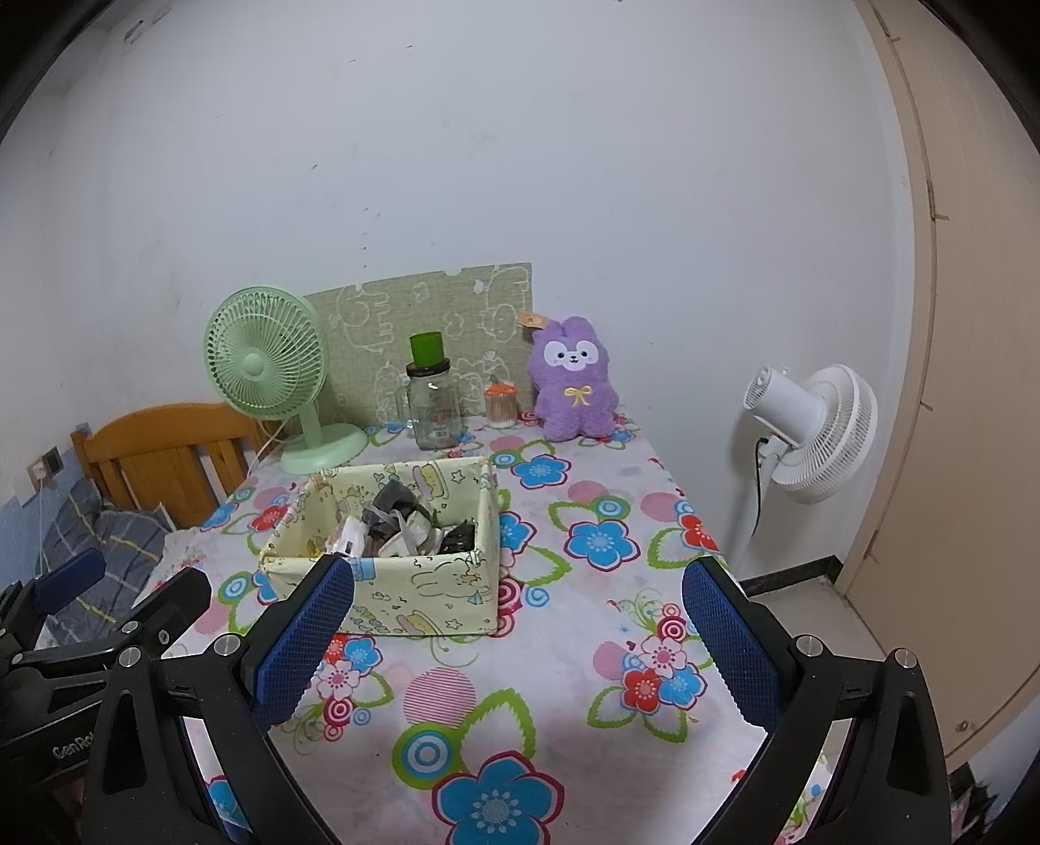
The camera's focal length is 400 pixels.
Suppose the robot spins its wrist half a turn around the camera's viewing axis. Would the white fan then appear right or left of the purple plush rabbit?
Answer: left
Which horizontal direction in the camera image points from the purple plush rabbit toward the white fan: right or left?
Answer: right
